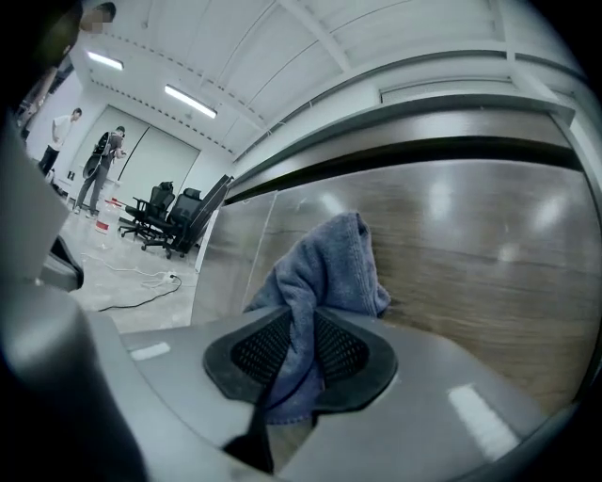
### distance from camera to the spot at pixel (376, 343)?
Approximately 54mm.

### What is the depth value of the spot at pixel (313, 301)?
101mm from the camera.

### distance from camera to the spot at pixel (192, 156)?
Approximately 2657mm.

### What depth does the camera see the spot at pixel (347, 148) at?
Its depth is about 146mm.

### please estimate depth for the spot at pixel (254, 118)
It's 2026mm away.

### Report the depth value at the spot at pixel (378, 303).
It's roughly 89mm from the lens.

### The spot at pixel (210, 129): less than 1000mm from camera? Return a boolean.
false

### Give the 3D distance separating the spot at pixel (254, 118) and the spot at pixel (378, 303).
It's about 3111mm.

